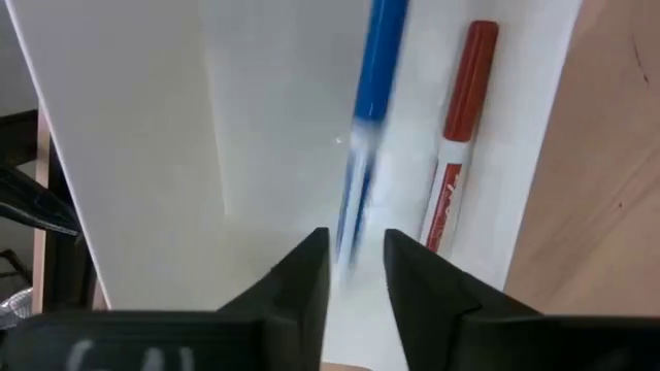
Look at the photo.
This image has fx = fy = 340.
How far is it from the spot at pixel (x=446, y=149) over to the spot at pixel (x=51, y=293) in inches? That's roughly 9.8 in.
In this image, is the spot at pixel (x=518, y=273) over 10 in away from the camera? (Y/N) N
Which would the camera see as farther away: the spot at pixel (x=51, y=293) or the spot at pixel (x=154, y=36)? The spot at pixel (x=51, y=293), it's more distant.
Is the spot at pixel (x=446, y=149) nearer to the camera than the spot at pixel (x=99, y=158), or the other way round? It's the spot at pixel (x=99, y=158).
